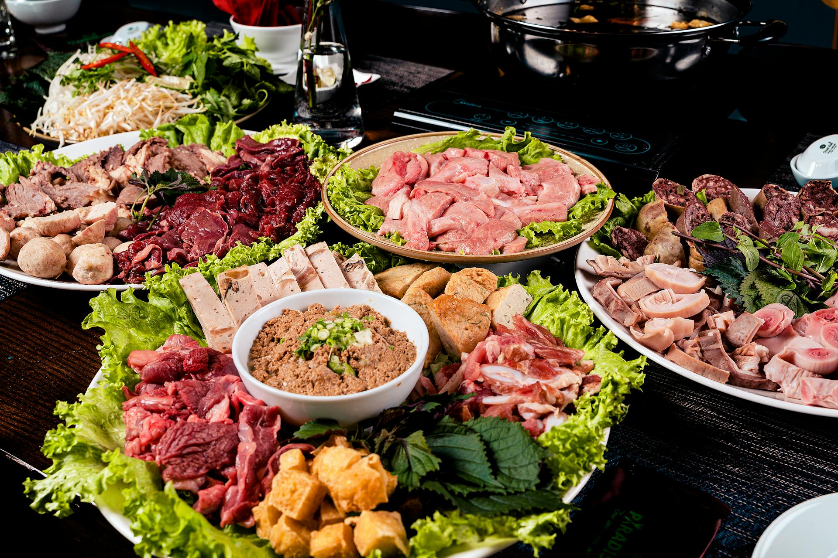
Longest visible extent of the white ceramic bowl seen at (334, 403)? Round it.
The length of the white ceramic bowl seen at (334, 403) is about 12 cm.

Not the pixel distance, the real one: how far is the white ceramic bowl seen at (334, 403) from the white bowl of minced pâté seen at (331, 354)? Round it.
distance from the white ceramic bowl seen at (334, 403) to the white bowl of minced pâté seen at (331, 354) is roughly 4 cm

What is the longest dimension of the white bowl of minced pâté seen at (331, 354)? Round it.
The span of the white bowl of minced pâté seen at (331, 354) along its longest direction is 12 cm.

The fried tofu puff seen at (354, 478) — how wide is it in reality? Round it.
The fried tofu puff seen at (354, 478) has a width of 4 cm.

